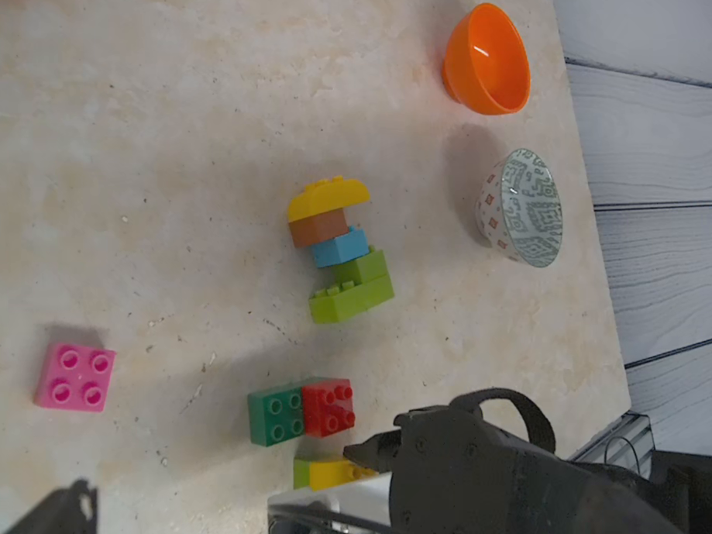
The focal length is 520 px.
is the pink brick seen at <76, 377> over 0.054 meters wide no
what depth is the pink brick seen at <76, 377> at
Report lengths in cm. 28.0
